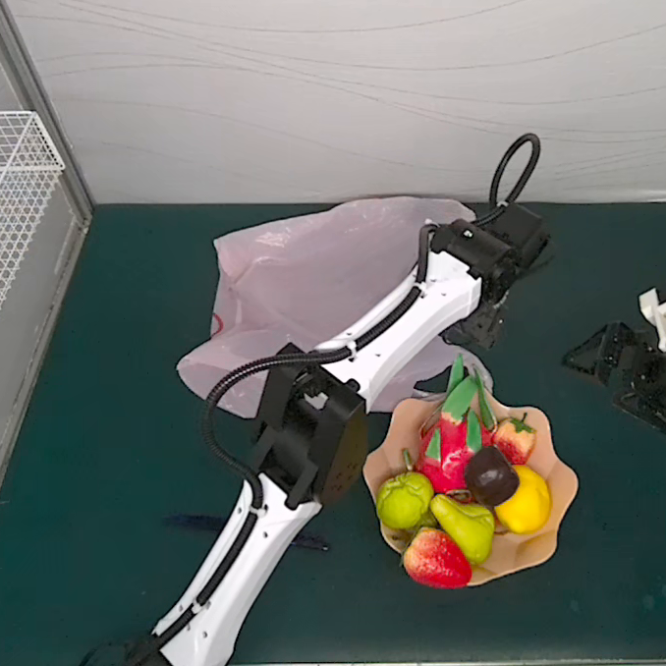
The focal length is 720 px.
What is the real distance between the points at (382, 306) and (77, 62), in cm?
69.0
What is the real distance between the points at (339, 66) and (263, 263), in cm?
31.5
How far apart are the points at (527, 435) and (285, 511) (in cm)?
37.0
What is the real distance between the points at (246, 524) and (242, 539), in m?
0.014
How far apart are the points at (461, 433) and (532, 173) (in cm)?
31.8
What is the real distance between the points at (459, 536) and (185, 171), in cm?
74.9
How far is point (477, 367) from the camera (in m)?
0.951
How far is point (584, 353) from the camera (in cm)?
76.8
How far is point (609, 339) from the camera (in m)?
0.727
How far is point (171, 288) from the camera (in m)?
1.135
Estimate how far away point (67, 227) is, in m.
1.243
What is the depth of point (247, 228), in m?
1.088
